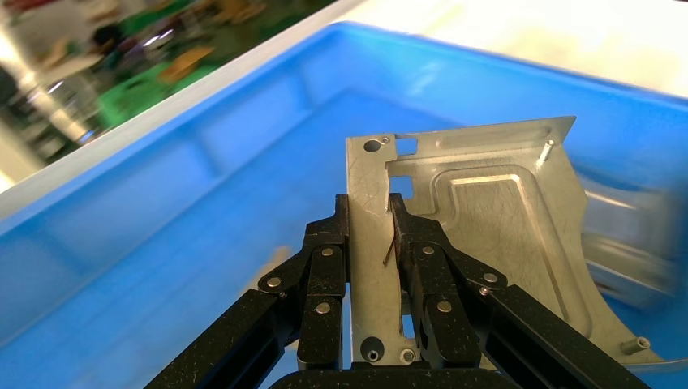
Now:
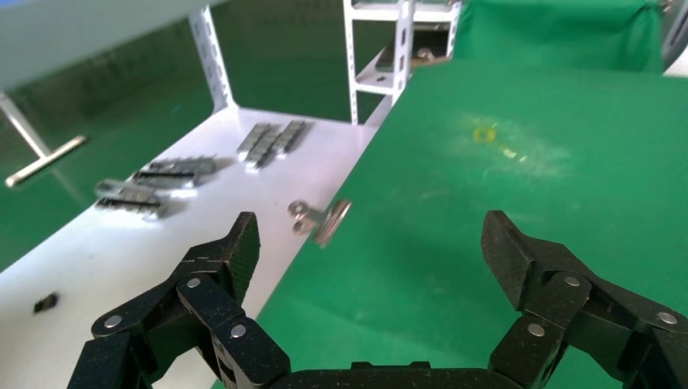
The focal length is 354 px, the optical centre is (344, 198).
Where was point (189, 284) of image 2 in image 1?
on the gripper
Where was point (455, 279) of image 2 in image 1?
out of view
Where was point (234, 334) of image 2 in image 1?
on the gripper
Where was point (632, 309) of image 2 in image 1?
on the gripper
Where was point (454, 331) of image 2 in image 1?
out of view
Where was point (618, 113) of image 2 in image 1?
out of view
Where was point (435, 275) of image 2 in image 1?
out of view
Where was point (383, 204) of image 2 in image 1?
out of view
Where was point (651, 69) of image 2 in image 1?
out of view
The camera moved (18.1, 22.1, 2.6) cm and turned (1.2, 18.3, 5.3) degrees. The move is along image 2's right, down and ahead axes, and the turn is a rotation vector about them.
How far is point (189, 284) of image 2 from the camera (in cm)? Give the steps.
Same point in image 1: it moves with the camera, so can't triangulate
Estimated depth ≈ 10.6 cm
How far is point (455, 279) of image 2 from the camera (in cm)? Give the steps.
Same point in image 1: out of view, so can't triangulate
Estimated depth ≈ 35.1 cm
